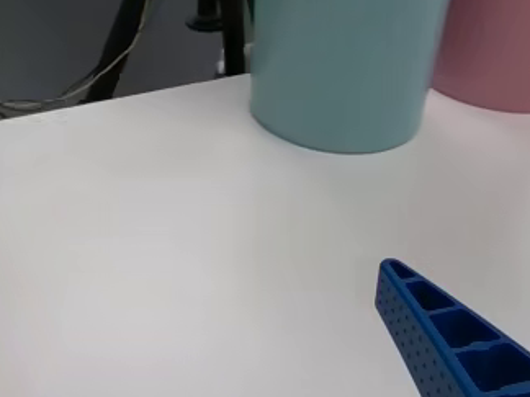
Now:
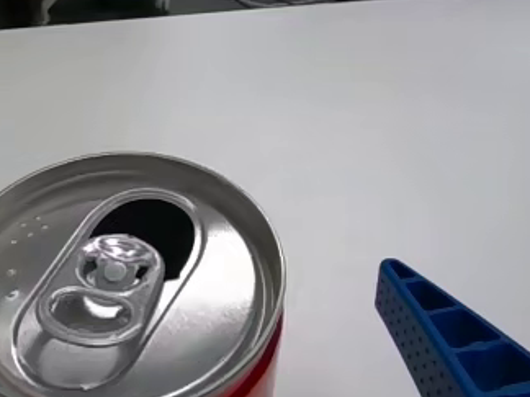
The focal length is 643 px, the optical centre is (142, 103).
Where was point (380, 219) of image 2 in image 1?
[28, 252]
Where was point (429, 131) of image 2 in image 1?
[71, 196]
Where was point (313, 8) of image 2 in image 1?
[19, 120]
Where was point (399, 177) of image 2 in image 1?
[46, 226]
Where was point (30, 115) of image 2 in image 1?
out of view
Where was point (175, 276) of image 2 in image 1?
out of view
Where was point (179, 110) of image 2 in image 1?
out of view
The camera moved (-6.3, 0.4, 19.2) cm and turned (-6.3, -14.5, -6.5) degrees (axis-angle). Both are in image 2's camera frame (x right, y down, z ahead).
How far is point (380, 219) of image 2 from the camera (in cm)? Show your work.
In image 1: (28, 252)
Lens distortion: small
With the camera's turn undone = (28, 252) rotated by (6.3, 14.5, 6.5) degrees = (181, 173)
Disparity in x = 181 − 380 = -199 px
Pixels from centre = 181 − 142 = 39 px
Depth = (focal length × move right − pixels from centre × move ahead) ÷ disparity = (643 × (-6.3) − 39 × 19.2) ÷ (-199) = (-4050.9 − 748.8) ÷ (-199) = -4799.7 ÷ (-199) = 24.1 cm
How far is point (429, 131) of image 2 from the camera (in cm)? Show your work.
In image 1: (71, 196)
Lens distortion: small
With the camera's turn undone = (71, 196) rotated by (6.3, 14.5, 6.5) degrees = (228, 125)
Disparity in x = 228 − 429 = -201 px
Pixels from centre = 228 − 142 = 86 px
Depth = (focal length × move right − pixels from centre × move ahead) ÷ disparity = (643 × (-6.3) − 86 × 19.2) ÷ (-201) = (-4050.9 − 1651.2) ÷ (-201) = -5702.1 ÷ (-201) = 28.4 cm
